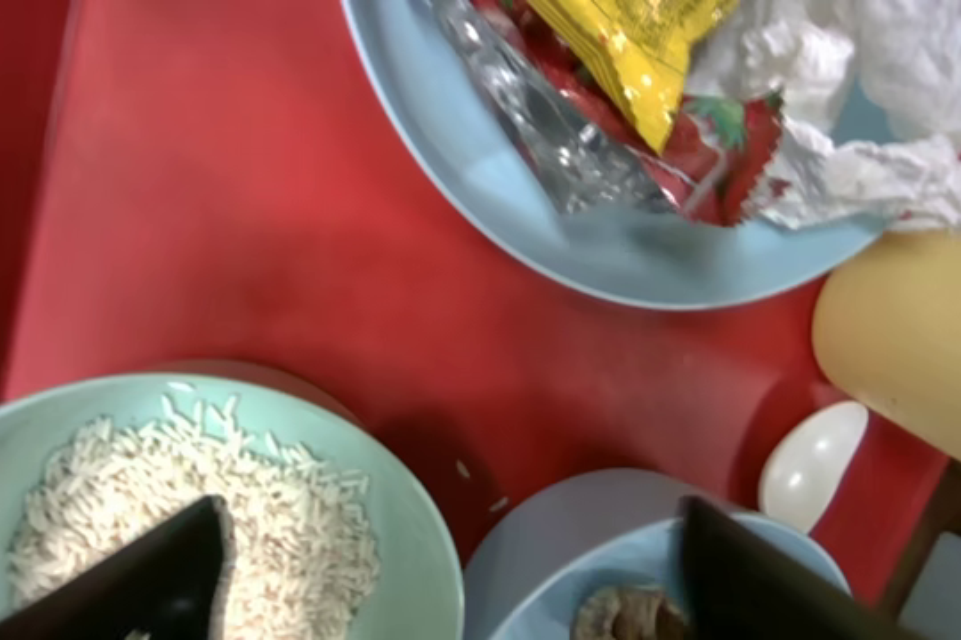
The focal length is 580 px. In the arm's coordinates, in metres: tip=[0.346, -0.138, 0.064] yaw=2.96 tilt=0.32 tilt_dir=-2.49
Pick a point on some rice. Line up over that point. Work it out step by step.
Rice: at (129, 473)
Going straight down, the gripper lands at: (397, 386)
Offset right in the picture ≈ -0.070 m
Offset up in the picture ≈ -0.018 m
Picture right, in the arm's axes = (cos(yaw), sin(yaw)) = (cos(2.96), sin(2.96)) = (-0.984, 0.181)
Picture up, in the arm's axes = (-sin(yaw), cos(yaw)) = (-0.181, -0.984)
Move = offset right × picture right + offset up × picture up = -0.070 × (-0.984, 0.181) + (-0.018) × (-0.181, -0.984) = (0.072, 0.005) m
Goal = tip + move = (0.346, -0.138) + (0.072, 0.005) = (0.418, -0.133) m
Length of the move = √(0.072² + 0.005²) = 0.072 m
Lined up before moving (within 0.02 m)? 0.072 ≥ 0.02, so no
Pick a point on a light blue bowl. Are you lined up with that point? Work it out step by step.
Light blue bowl: at (678, 265)
Going straight down, the gripper lands at: (397, 386)
Offset right in the picture ≈ 0.078 m
Offset up in the picture ≈ 0.035 m
Picture right, in the arm's axes = (cos(yaw), sin(yaw)) = (cos(2.96), sin(2.96)) = (-0.984, 0.181)
Picture up, in the arm's axes = (-sin(yaw), cos(yaw)) = (-0.181, -0.984)
Move = offset right × picture right + offset up × picture up = 0.078 × (-0.984, 0.181) + 0.035 × (-0.181, -0.984) = (-0.083, -0.020) m
Goal = tip + move = (0.346, -0.138) + (-0.083, -0.020) = (0.263, -0.158) m
Length of the move = √((-0.083)² + (-0.020)²) = 0.085 m
Lined up (within 0.02 m)? 0.085 ≥ 0.02, so no
